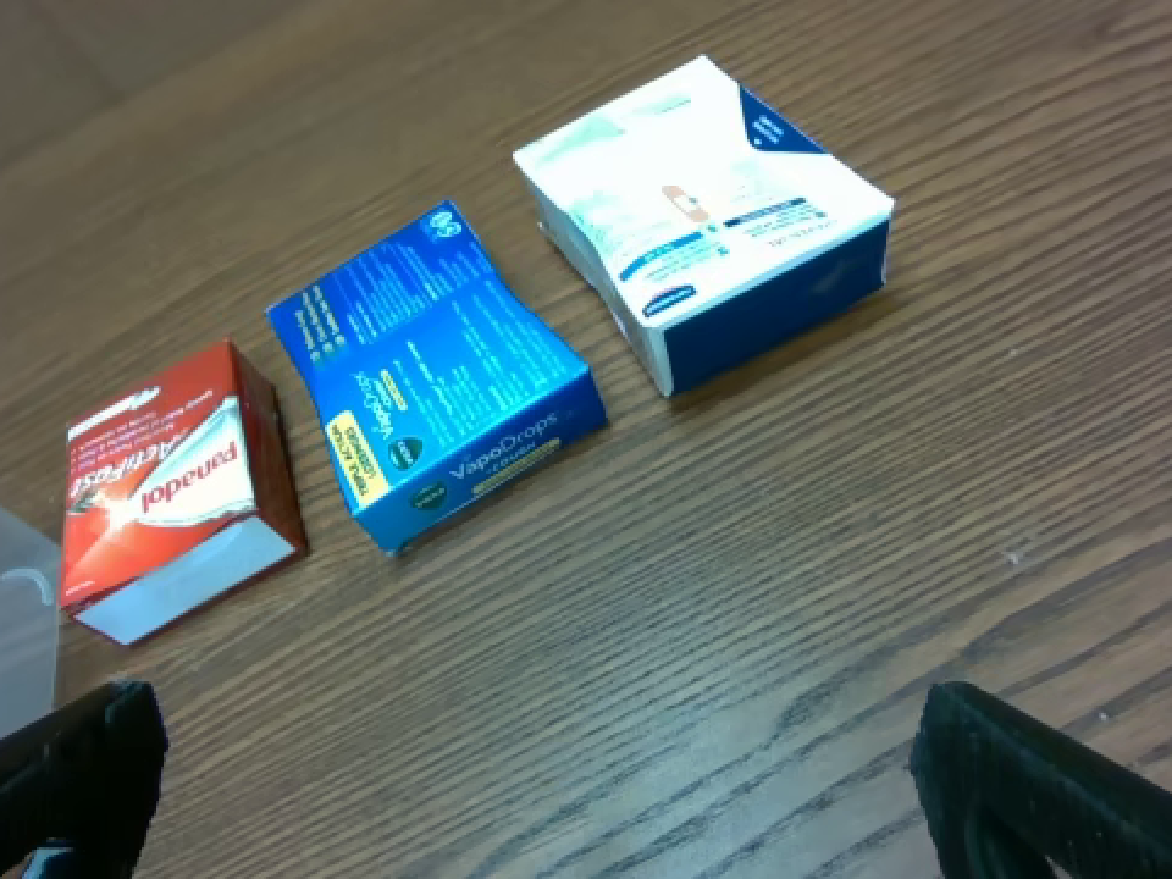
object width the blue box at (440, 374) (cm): 7.5
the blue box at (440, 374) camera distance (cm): 24.5
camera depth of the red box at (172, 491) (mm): 255
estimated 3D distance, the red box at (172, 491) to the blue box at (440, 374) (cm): 9.6
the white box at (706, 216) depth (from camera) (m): 0.237
